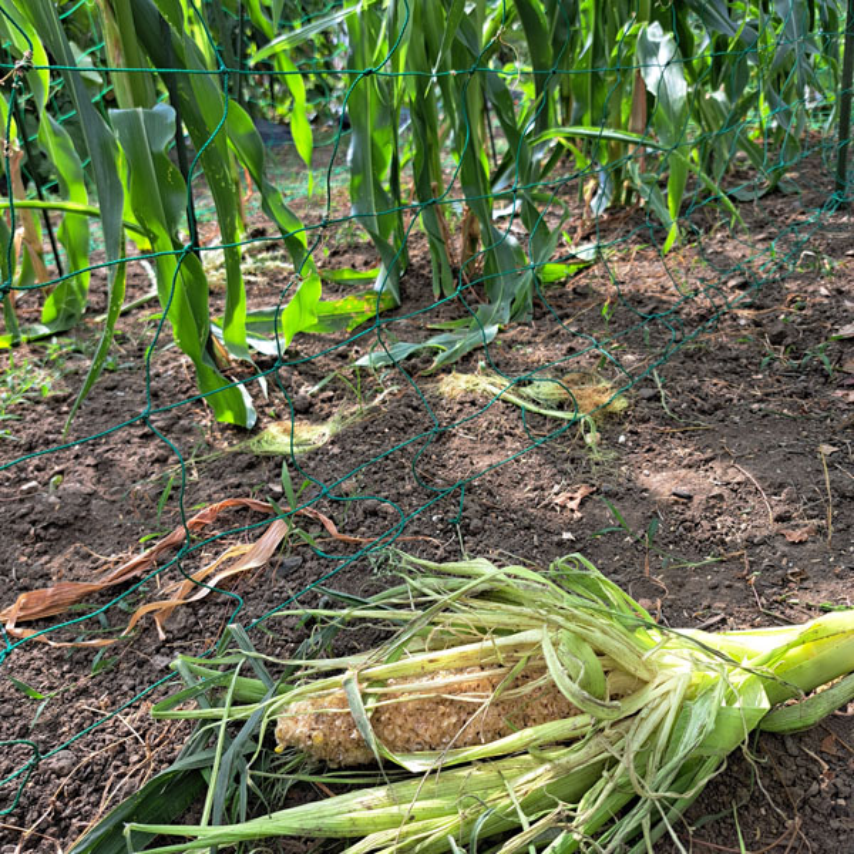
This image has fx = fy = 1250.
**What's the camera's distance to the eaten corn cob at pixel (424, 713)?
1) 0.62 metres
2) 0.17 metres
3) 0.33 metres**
1

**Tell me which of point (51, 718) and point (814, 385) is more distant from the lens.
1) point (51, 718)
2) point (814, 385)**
2

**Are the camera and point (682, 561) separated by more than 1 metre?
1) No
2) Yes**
1

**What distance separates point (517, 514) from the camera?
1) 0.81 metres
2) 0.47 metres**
1

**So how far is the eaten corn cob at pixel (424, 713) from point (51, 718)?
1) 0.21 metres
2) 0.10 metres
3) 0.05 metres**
1

